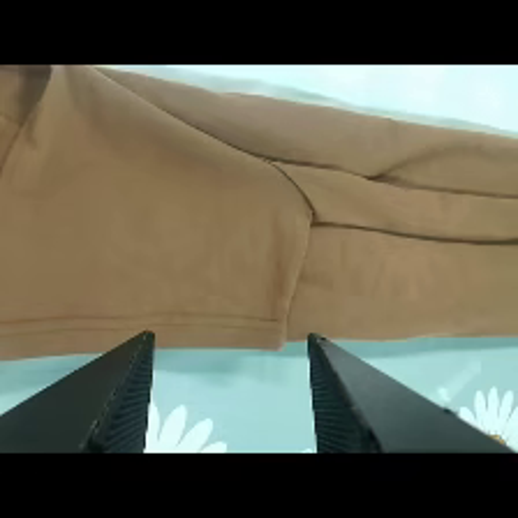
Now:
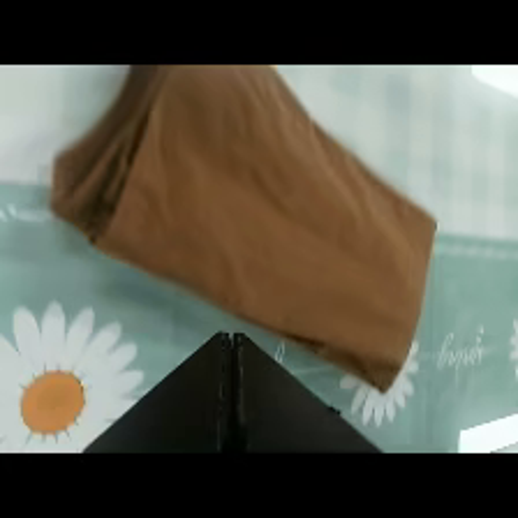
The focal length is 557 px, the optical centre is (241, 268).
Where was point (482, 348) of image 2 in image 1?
out of view
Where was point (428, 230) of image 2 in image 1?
out of view
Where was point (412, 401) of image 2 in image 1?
out of view
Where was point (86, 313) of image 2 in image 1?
[179, 409]
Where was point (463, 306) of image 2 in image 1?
out of view
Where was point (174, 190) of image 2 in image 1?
[268, 284]
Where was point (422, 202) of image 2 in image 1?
out of view
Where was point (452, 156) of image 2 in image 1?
out of view
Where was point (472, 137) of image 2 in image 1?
out of view
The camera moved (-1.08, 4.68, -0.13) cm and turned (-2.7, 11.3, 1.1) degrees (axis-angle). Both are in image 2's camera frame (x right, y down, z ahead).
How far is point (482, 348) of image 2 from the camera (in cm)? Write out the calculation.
Same point in image 1: out of view, so can't triangulate
Estimated depth ≈ 63.1 cm
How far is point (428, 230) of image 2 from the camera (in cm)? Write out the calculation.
Same point in image 1: out of view, so can't triangulate
Estimated depth ≈ 56.3 cm
